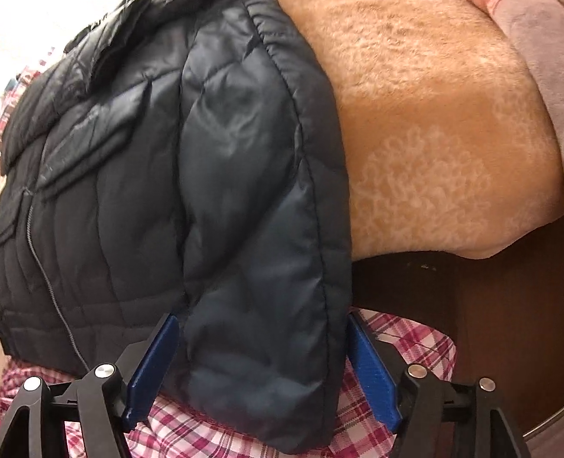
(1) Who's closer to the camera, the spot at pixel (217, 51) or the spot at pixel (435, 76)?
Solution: The spot at pixel (435, 76)
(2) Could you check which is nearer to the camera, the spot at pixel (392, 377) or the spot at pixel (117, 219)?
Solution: The spot at pixel (392, 377)
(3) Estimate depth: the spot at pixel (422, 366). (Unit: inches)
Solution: Around 3 inches
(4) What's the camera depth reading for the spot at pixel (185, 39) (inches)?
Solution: Around 7 inches
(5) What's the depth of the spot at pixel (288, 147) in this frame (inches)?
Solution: Around 4 inches
